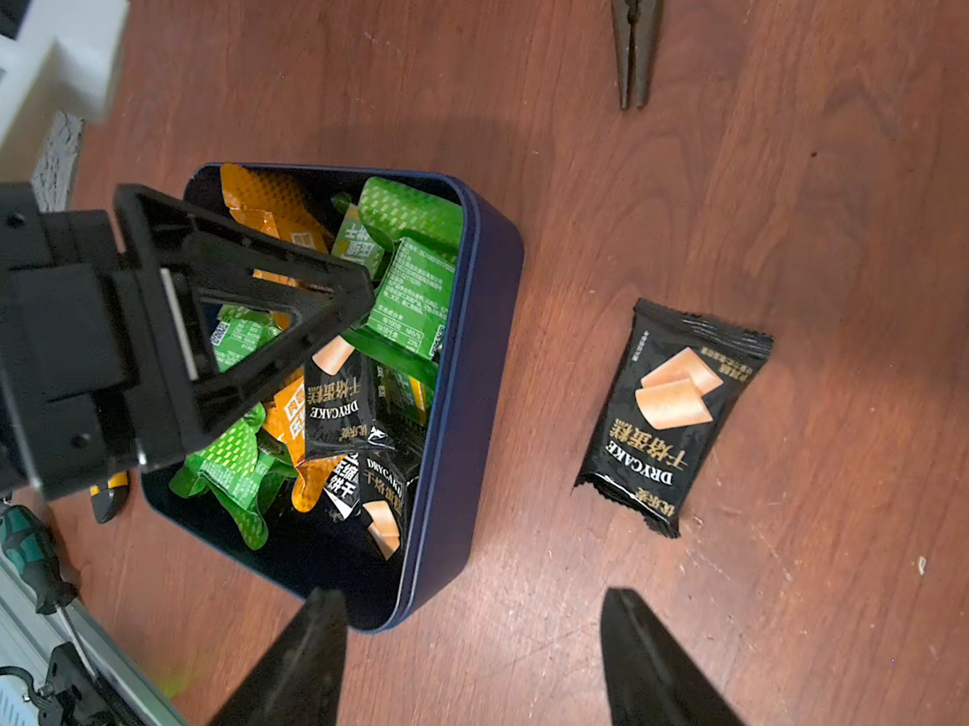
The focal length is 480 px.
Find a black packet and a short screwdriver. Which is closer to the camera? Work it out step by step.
Black packet: pixel (642, 461), depth ≈ 19.6 cm
Short screwdriver: pixel (27, 538), depth ≈ 41.7 cm
Compare the depths: 19.6 < 41.7
Answer: black packet
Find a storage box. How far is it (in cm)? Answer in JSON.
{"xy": [363, 582], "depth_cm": 23.8}
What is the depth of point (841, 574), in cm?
17.8
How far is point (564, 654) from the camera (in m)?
0.221
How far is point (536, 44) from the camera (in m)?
0.243
